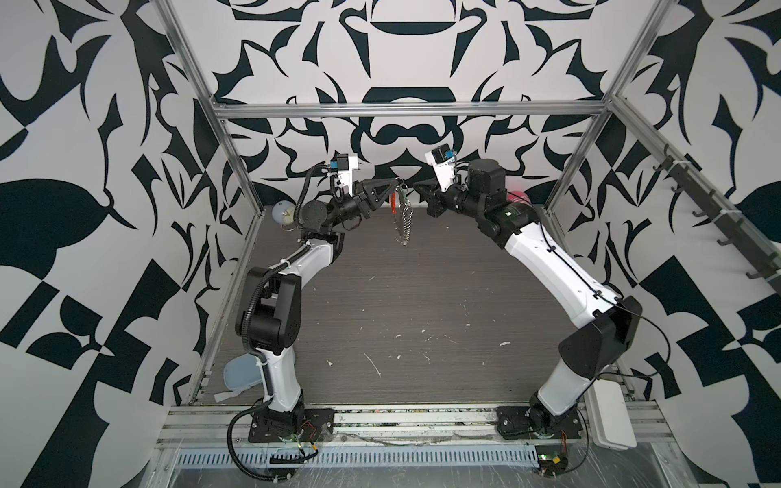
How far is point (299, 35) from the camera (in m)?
0.81
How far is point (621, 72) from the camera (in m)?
0.88
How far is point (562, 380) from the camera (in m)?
0.58
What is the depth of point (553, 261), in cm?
51.2
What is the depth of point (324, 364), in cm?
85.6
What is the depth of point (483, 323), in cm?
93.5
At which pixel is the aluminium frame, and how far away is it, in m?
(220, 112), 0.956 m
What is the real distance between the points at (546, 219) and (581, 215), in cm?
15.6
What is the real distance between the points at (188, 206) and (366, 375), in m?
0.68
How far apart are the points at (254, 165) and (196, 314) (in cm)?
55.0
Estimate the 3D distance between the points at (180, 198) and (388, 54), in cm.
69.0
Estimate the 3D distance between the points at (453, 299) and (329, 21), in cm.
85.1
